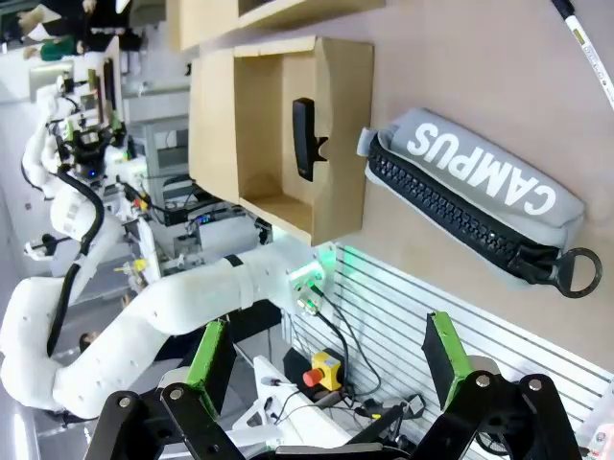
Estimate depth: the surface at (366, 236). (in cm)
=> 43.6 cm
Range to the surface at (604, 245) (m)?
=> 0.231 m
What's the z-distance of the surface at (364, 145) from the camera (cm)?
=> 31.1 cm
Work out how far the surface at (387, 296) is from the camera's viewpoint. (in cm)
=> 62.9 cm
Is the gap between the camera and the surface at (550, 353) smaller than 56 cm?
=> yep
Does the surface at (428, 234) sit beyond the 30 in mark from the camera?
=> nope
